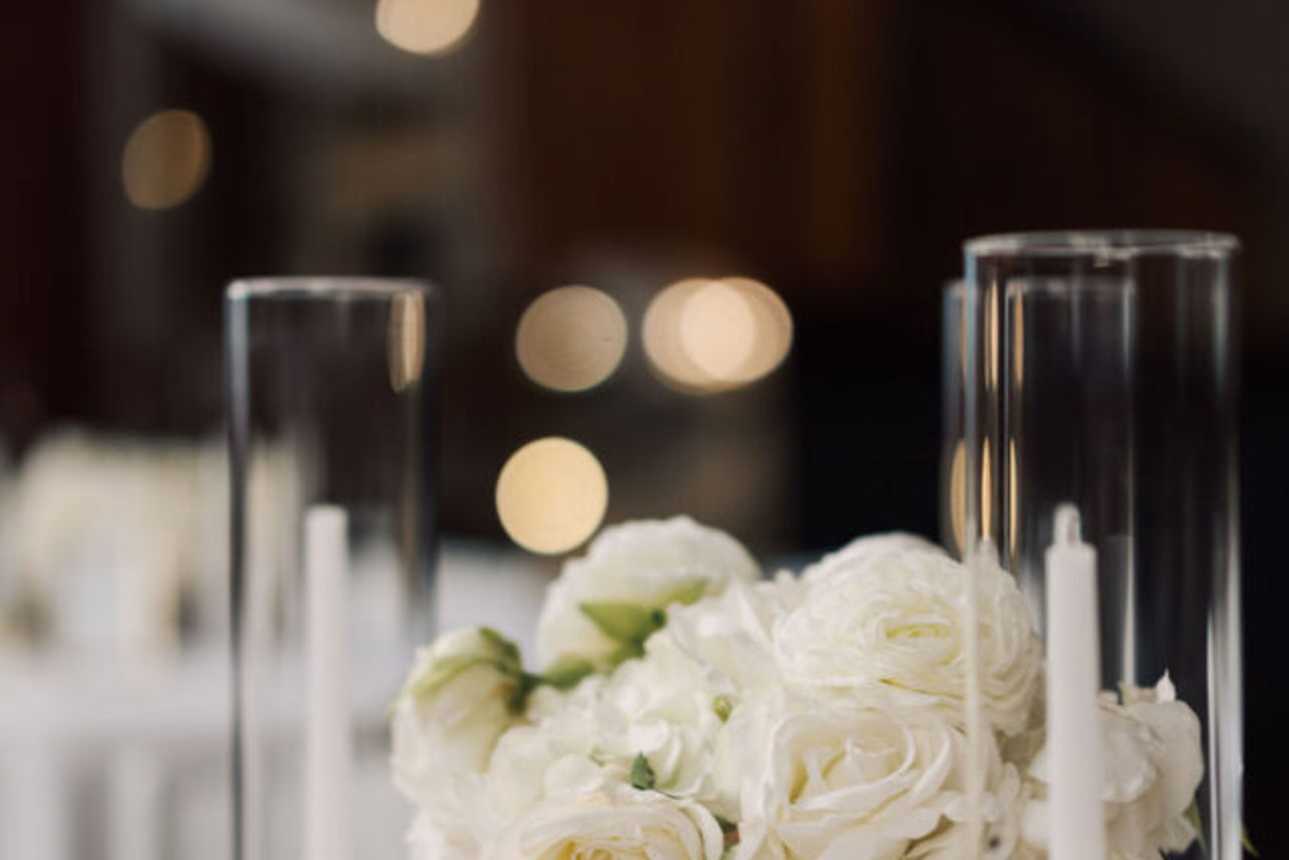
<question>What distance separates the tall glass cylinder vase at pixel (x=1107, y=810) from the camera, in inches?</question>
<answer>45.8</answer>
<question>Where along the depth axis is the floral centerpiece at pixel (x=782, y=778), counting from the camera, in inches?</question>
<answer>48.1</answer>
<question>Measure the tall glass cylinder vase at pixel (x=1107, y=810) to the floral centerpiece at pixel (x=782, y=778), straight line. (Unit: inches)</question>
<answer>4.5</answer>
